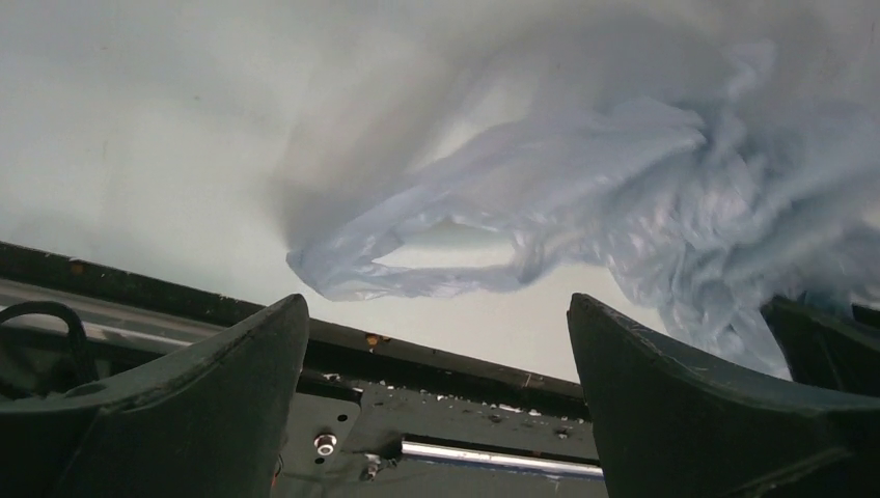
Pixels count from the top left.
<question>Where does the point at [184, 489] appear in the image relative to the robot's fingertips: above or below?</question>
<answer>The point at [184, 489] appears below the robot's fingertips in the image.</answer>
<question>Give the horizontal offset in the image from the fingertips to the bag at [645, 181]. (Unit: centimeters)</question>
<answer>11.8cm to the right, more or less.</answer>
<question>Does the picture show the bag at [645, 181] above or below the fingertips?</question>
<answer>In the picture, the bag at [645, 181] is above the fingertips.</answer>
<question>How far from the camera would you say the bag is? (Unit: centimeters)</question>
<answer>Estimated at 25.3cm.</answer>
